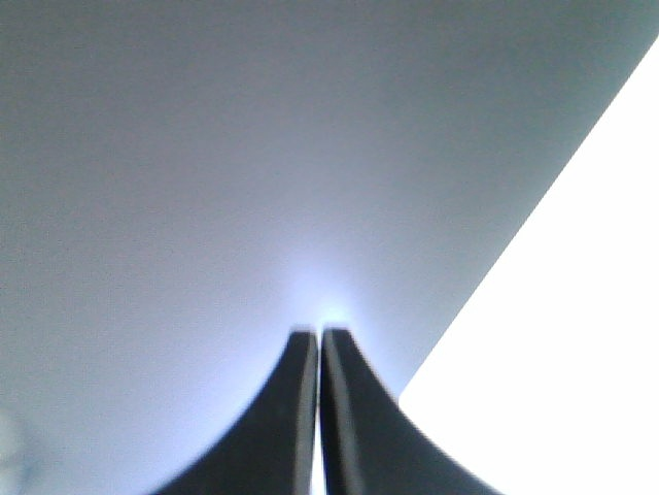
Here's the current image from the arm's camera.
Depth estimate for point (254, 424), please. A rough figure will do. Depth: 0.08 metres.
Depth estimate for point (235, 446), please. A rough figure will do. Depth: 0.07 metres.
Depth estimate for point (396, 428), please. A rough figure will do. Depth: 0.07 metres.
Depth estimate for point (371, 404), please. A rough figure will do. Depth: 0.08 metres.
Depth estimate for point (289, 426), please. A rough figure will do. Depth: 0.07 metres.
